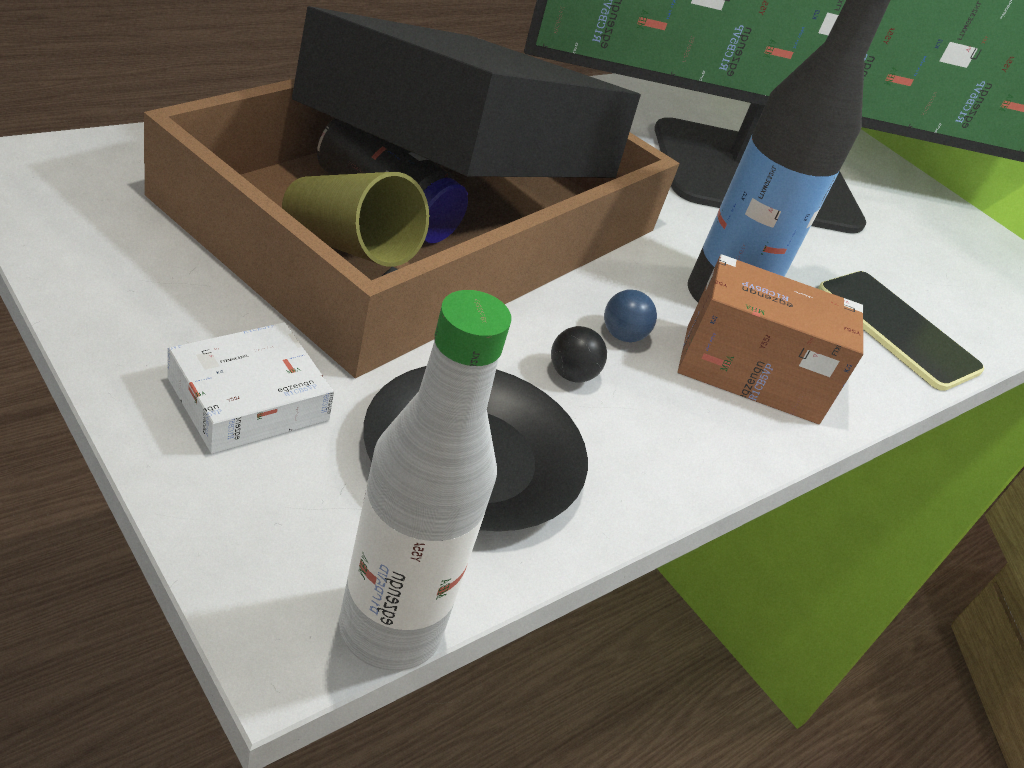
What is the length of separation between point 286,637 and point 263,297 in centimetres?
29.5

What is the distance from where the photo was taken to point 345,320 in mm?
687

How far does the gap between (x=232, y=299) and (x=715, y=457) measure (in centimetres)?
37.8

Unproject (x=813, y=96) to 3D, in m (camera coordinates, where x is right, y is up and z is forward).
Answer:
(0.228, 0.217, 0.748)

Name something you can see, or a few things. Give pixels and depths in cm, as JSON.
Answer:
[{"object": "box", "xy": [248, 386], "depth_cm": 63.6}, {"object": "ball", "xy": [579, 354], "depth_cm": 73.1}]

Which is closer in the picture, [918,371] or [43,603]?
[918,371]

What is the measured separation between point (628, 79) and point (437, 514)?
0.88 metres

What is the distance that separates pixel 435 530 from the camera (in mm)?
464

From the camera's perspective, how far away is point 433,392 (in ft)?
1.41

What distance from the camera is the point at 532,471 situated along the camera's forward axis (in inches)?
26.56

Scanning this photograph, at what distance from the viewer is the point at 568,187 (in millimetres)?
972

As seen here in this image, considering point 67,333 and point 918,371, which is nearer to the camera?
point 67,333

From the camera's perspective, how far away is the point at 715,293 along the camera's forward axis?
75.6 cm

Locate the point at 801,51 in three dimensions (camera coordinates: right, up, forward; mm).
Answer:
(290, 333, 992)

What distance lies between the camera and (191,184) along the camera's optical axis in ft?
2.47

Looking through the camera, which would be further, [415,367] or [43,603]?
[43,603]

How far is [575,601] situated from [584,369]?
0.602 feet

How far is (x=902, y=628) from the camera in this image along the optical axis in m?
1.85
